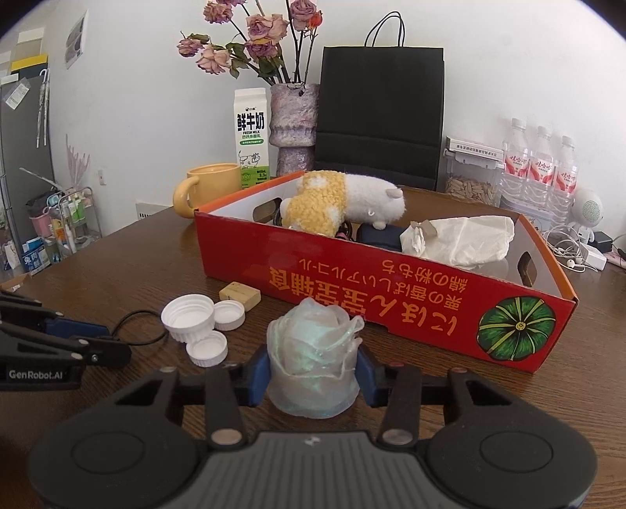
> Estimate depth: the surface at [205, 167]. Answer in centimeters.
47.7
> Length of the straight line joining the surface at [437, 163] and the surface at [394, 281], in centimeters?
39.1
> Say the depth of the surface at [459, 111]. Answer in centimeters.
48.5
